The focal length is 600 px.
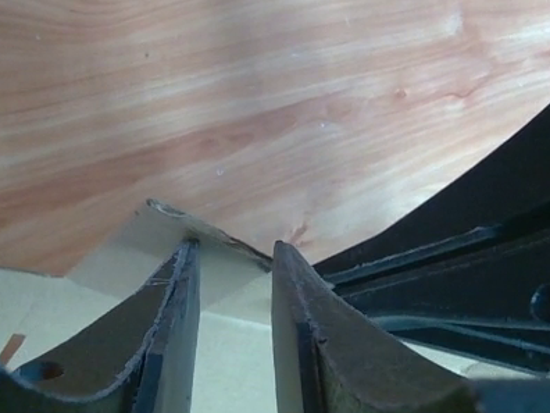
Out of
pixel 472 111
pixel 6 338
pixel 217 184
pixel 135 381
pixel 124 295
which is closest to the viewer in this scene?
pixel 135 381

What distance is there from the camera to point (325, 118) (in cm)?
32.4

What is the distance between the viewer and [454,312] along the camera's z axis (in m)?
0.138

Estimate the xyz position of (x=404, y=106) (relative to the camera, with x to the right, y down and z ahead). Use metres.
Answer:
(0.077, -0.060, 0.362)

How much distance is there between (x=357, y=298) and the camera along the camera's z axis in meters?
0.157

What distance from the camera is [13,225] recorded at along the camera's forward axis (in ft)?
0.757

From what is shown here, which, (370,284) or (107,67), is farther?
(107,67)

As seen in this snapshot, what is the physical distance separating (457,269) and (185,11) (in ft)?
0.603

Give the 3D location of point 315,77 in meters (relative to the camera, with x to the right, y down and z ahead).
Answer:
(0.021, -0.069, 0.318)

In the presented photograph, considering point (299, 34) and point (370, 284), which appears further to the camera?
point (299, 34)

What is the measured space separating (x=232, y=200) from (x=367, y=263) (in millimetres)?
144

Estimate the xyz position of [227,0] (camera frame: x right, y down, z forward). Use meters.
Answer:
(-0.023, -0.098, 0.281)

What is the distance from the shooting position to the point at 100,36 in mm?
245

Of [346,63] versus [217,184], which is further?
[346,63]

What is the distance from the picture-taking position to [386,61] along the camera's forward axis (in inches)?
13.73

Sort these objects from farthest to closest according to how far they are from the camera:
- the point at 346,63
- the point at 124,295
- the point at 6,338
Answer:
the point at 346,63 > the point at 124,295 > the point at 6,338

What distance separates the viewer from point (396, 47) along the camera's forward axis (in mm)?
353

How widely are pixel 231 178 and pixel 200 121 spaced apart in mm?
32

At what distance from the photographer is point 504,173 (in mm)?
133

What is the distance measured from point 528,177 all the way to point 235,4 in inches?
7.61

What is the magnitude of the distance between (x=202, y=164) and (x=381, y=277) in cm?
14.5

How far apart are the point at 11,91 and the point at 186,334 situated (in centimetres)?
16.0

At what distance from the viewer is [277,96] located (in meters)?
0.304
